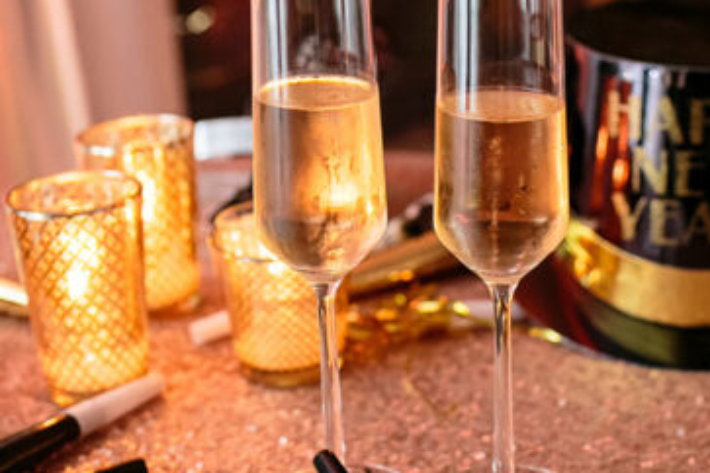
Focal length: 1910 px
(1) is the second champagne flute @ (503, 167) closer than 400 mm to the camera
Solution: no
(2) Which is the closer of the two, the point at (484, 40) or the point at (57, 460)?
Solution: the point at (484, 40)
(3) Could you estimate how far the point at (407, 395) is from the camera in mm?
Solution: 824 mm
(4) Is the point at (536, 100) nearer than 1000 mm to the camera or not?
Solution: yes
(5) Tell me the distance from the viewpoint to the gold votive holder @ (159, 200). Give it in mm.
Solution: 894 mm
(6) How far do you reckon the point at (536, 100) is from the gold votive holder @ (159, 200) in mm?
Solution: 279 mm
